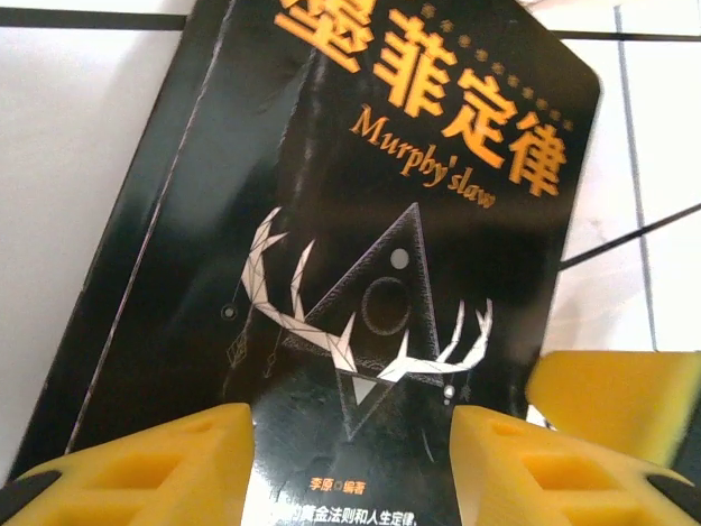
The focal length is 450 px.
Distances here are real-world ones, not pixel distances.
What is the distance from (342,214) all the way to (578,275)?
13.8 centimetres

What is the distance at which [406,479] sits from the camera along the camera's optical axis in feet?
0.429

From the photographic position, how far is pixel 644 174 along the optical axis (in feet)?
0.777

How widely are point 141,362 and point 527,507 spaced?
0.258 ft

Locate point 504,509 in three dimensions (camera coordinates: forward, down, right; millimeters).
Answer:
(64, 36, 22)

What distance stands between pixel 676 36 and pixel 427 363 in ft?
0.850

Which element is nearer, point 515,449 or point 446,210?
point 515,449

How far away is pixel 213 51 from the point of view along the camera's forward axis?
0.334 ft

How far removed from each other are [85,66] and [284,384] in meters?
0.088

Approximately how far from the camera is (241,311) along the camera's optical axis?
0.345 ft

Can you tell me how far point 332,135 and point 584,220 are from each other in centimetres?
14.7

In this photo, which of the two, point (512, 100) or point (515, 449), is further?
point (512, 100)

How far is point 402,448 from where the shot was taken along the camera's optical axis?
13.0 cm

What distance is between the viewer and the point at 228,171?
10.3 centimetres

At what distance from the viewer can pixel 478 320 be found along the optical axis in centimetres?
14.5

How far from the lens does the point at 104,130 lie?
4.02 inches

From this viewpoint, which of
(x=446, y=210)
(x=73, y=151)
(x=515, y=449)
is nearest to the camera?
(x=515, y=449)

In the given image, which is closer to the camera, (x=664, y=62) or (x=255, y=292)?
(x=255, y=292)

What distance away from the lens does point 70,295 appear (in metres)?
0.099

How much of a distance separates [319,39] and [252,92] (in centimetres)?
2.4

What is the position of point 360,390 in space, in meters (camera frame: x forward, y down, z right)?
(0.122, 0.035, 0.003)

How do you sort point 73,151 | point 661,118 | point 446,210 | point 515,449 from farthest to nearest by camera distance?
point 661,118
point 446,210
point 73,151
point 515,449

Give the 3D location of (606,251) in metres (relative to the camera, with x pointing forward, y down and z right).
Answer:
(0.217, -0.005, 0.125)
